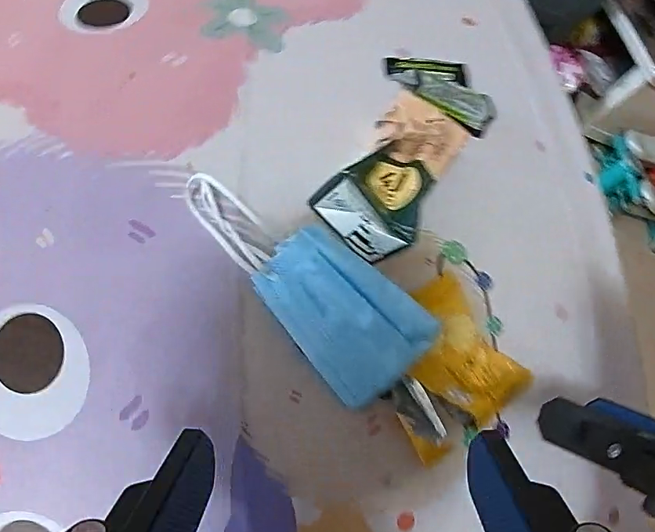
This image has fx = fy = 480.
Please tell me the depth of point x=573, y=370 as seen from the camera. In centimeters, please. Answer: About 29 centimeters
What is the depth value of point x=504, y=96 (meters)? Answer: About 0.38 meters
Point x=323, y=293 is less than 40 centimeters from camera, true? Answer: Yes
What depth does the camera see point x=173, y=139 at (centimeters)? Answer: About 26 centimeters
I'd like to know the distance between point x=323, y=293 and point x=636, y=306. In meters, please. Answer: About 1.47 meters
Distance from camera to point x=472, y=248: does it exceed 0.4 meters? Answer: No
